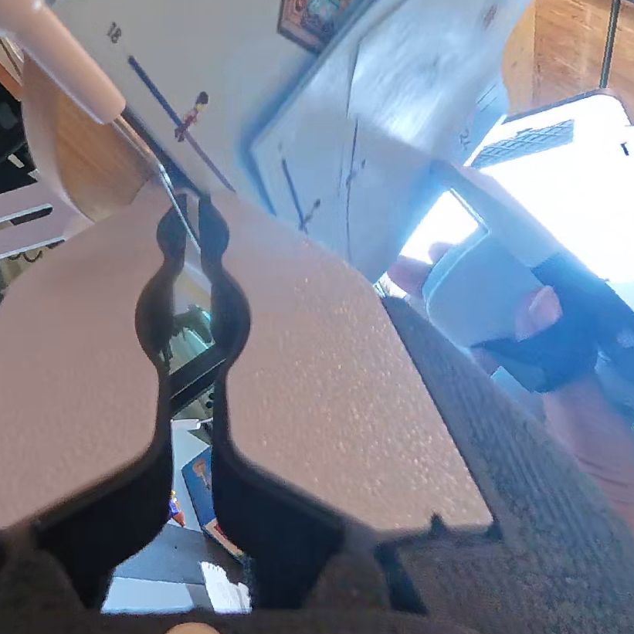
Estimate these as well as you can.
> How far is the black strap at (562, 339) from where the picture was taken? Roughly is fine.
25 centimeters
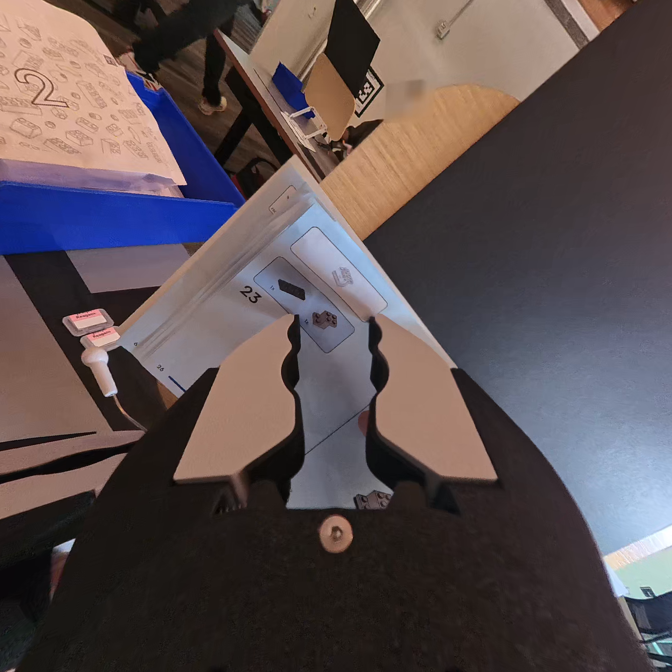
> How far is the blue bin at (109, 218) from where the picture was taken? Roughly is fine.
29 centimeters
